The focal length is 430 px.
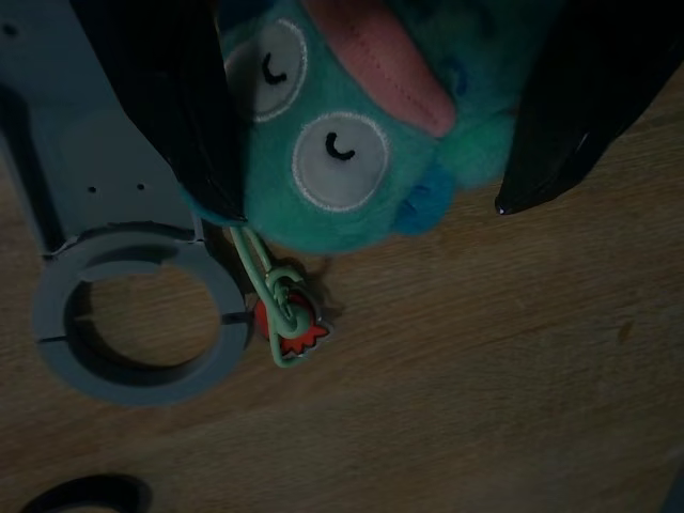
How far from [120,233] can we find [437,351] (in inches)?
7.76

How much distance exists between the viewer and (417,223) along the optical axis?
0.108 meters

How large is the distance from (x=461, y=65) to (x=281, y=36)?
0.121 ft

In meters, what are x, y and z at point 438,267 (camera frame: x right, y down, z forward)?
(0.055, 0.009, 0.249)

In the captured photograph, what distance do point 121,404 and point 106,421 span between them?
0.016 m

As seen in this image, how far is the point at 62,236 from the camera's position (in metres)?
0.182

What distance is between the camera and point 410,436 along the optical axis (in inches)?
12.23

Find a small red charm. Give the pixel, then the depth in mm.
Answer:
[301,344], 239 mm

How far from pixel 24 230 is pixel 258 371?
0.427 feet

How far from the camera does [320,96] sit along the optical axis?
90 mm

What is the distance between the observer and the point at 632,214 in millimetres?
273

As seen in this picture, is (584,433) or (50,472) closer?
(50,472)

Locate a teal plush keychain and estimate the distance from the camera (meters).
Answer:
[353,138], 0.092 meters

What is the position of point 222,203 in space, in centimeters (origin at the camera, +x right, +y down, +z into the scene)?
(-2.5, -1.0, 9.1)

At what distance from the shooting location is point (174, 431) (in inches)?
9.72

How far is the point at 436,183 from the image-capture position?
97 mm

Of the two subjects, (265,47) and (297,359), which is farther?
(297,359)

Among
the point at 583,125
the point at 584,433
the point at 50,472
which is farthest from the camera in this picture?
the point at 584,433

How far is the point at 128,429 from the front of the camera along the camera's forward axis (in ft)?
0.780
